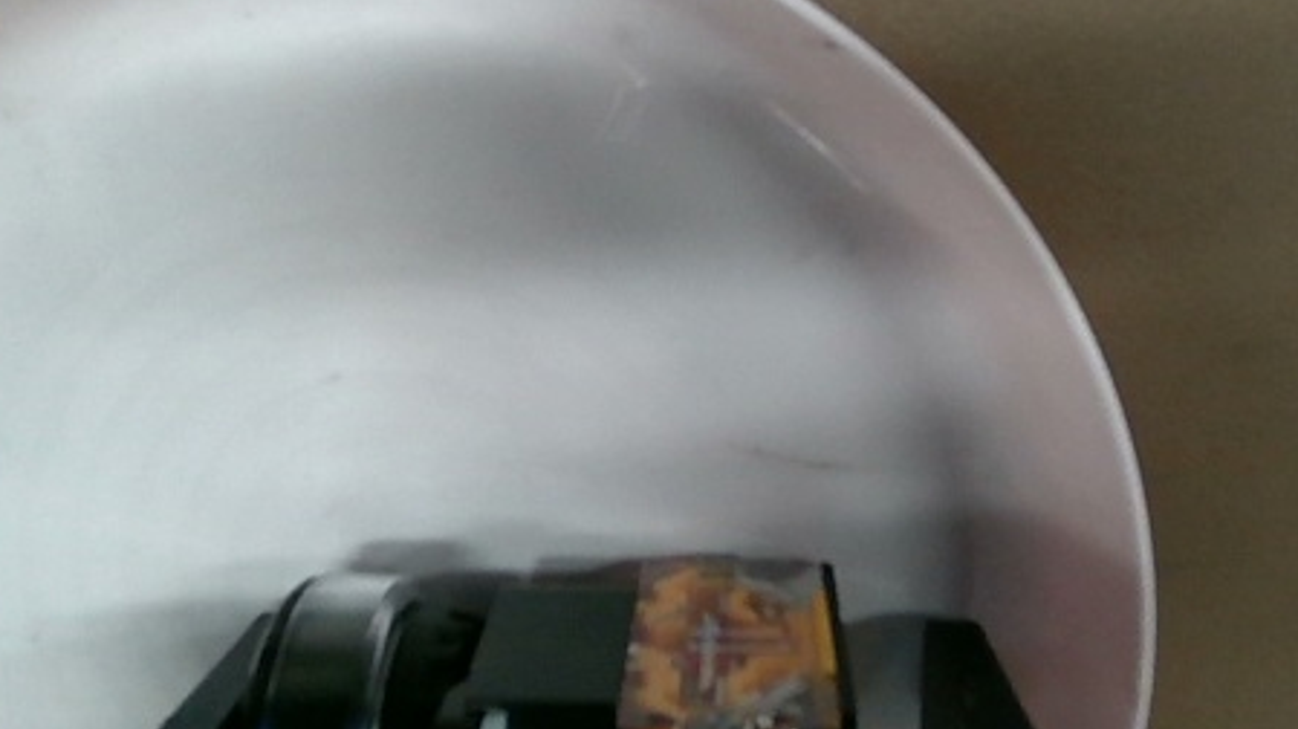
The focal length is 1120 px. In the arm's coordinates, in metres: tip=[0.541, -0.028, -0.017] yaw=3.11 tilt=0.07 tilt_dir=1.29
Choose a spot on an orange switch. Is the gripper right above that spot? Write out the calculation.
Orange switch: at (712, 721)
Where the gripper would land: (629, 655)
Gap right in the image ≈ 0.012 m
Gap up in the image ≈ 0.021 m, after correcting for the viewing angle (in raw pixels, the point is below the landing spot)
Image right, in the arm's axes = (cos(yaw), sin(yaw)) = (cos(3.11), sin(3.11)) = (-1.000, 0.032)
Image up, in the arm's axes = (-sin(yaw), cos(yaw)) = (-0.032, -1.000)
Move = gap right · image right + gap up · image up = 0.012 · (-1.000, 0.032) + 0.021 · (-0.032, -1.000) = (-0.013, -0.021) m
Goal = tip + move = (0.541, -0.028) + (-0.013, -0.021) = (0.528, -0.049) m
Length of the move = √((-0.013)² + (-0.021)²) = 0.025 m
Lined up (within 0.02 m)? 0.025 ≥ 0.02, so no
